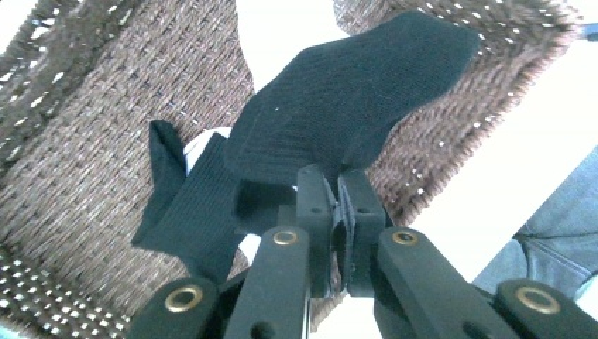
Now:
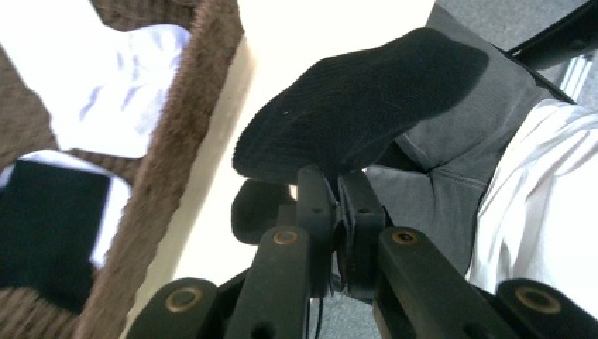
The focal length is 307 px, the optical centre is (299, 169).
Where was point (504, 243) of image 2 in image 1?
out of view
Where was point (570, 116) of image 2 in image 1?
out of view
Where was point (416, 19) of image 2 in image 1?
out of view
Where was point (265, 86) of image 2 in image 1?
hidden
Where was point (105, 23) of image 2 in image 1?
[337, 22]
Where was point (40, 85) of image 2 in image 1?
[255, 65]
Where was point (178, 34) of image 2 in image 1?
hidden
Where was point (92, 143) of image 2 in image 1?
hidden
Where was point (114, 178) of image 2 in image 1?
hidden
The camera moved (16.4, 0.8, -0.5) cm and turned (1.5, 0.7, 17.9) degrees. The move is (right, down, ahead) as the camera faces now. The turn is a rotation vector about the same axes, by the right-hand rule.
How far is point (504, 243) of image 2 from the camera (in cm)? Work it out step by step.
Match in image 1: out of view, so can't triangulate
Depth by eye: about 39.3 cm
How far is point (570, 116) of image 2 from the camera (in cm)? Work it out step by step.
Match in image 1: out of view, so can't triangulate
Depth by eye: about 41.9 cm
